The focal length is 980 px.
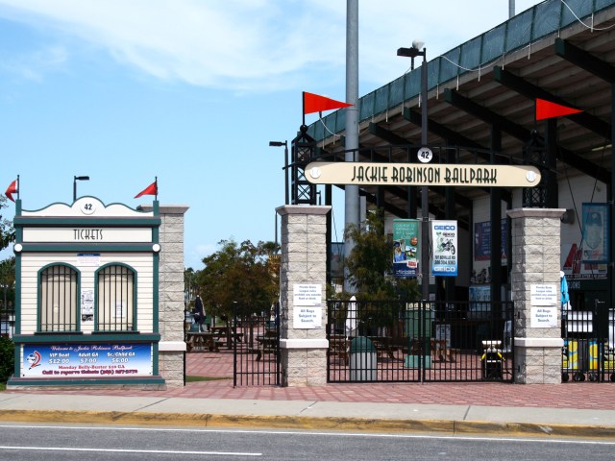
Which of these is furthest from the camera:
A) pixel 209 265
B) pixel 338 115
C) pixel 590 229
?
pixel 209 265

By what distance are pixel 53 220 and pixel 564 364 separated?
1125 cm

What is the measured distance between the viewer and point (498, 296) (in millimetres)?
36906

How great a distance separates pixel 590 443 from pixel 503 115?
27550 mm

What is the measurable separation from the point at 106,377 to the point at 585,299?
30.7m

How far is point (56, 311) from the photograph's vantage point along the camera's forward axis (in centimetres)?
1794

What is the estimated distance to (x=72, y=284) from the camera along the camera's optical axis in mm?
18016

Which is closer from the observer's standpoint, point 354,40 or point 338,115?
point 354,40

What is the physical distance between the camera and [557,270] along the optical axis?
67.7 feet

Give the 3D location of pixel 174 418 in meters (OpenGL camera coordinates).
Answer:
(-1.94, -2.73, -14.28)

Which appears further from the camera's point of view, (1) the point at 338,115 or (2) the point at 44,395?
(1) the point at 338,115

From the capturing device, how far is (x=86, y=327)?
59.1 feet

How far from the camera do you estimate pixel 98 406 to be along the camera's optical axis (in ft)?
49.9

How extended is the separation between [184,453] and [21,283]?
7790 mm

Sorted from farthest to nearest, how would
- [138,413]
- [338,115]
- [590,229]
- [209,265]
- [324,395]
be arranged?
[209,265] > [338,115] > [590,229] > [324,395] > [138,413]

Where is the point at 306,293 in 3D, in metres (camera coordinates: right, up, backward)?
(-0.03, -1.25, -19.55)

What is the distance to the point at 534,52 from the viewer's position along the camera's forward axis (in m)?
30.1

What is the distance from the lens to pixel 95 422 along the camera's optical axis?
47.2 feet

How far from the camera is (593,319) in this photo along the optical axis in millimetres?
21219

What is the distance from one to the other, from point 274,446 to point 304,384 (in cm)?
758

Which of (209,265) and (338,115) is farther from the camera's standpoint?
(209,265)

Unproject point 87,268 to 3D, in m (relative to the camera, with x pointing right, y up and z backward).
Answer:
(-4.02, -0.70, -17.98)

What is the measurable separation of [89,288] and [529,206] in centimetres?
965
